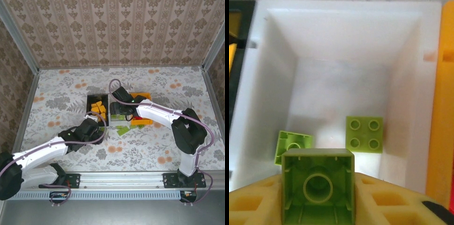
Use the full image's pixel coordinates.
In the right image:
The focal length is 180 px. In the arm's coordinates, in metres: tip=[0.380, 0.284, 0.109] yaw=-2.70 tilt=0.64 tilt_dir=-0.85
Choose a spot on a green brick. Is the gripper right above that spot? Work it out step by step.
Green brick: pixel (318, 185)
Going straight down, the gripper lands at: (317, 182)
Offset right in the picture ≈ 0.002 m
Offset up in the picture ≈ 0.000 m
Picture right, in the arm's axes = (cos(yaw), sin(yaw)) = (cos(-2.70), sin(-2.70)) = (-0.904, -0.427)
Picture up, in the arm's axes = (-sin(yaw), cos(yaw)) = (0.427, -0.904)
Move = offset right × picture right + offset up × picture up = 0.002 × (-0.904, -0.427) + 0.000 × (0.427, -0.904) = (-0.002, -0.001) m
New position = tip + move = (0.380, 0.284) + (-0.002, -0.001) = (0.378, 0.283) m
Length of the move = √((-0.002)² + (-0.001)²) = 0.002 m
Lined up (within 0.02 m)? 0.002 < 0.02, so yes
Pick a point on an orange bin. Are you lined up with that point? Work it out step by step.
Orange bin: pixel (443, 117)
Going straight down, the gripper lands at: (317, 182)
Offset right in the picture ≈ 0.067 m
Offset up in the picture ≈ 0.031 m
Picture right, in the arm's axes = (cos(yaw), sin(yaw)) = (cos(-2.70), sin(-2.70)) = (-0.904, -0.427)
Picture up, in the arm's axes = (-sin(yaw), cos(yaw)) = (0.427, -0.904)
Move = offset right × picture right + offset up × picture up = 0.067 × (-0.904, -0.427) + 0.031 × (0.427, -0.904) = (-0.047, -0.057) m
New position = tip + move = (0.380, 0.284) + (-0.047, -0.057) = (0.333, 0.227) m
Length of the move = √((-0.047)² + (-0.057)²) = 0.074 m
Lined up (within 0.02 m)? 0.074 ≥ 0.02, so no
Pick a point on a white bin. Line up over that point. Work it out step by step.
White bin: pixel (281, 42)
Going straight down, the gripper lands at: (317, 182)
Offset right in the picture ≈ -0.034 m
Offset up in the picture ≈ 0.103 m
Picture right, in the arm's axes = (cos(yaw), sin(yaw)) = (cos(-2.70), sin(-2.70)) = (-0.904, -0.427)
Picture up, in the arm's axes = (-sin(yaw), cos(yaw)) = (0.427, -0.904)
Move = offset right × picture right + offset up × picture up = -0.034 × (-0.904, -0.427) + 0.103 × (0.427, -0.904) = (0.075, -0.079) m
New position = tip + move = (0.380, 0.284) + (0.075, -0.079) = (0.455, 0.205) m
Length of the move = √(0.075² + (-0.079)²) = 0.109 m
Already lined up (within 0.02 m)? 0.109 ≥ 0.02, so no
